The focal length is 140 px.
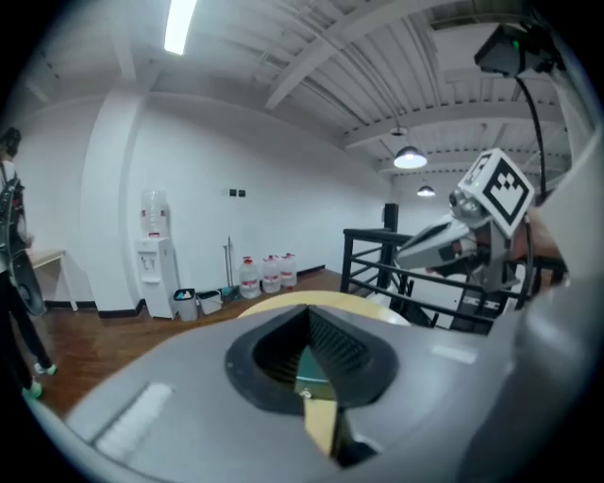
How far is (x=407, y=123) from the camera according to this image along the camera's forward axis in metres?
1.559

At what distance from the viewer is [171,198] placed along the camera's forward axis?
1163 millimetres

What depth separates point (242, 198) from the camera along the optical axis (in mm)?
1678

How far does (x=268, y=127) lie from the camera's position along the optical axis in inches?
66.33

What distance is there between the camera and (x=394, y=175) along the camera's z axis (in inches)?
185.30

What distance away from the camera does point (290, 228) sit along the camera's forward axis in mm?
2192

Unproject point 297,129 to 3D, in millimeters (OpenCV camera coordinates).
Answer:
(-58, -1771, 1960)

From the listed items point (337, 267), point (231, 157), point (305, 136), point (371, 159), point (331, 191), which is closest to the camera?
point (231, 157)

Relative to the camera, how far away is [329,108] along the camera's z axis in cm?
180.6

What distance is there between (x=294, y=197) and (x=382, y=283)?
178.2cm

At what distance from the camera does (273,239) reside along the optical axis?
79.91 inches

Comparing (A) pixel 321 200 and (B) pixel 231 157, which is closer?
(B) pixel 231 157

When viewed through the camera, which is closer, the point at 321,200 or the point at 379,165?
the point at 321,200

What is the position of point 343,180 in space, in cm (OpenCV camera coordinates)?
(92.4, -126.9, 288.1)

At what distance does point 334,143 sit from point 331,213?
1418 millimetres

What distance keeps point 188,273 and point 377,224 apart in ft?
15.616

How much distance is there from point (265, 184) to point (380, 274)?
1.928 m

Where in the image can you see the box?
[309,369]
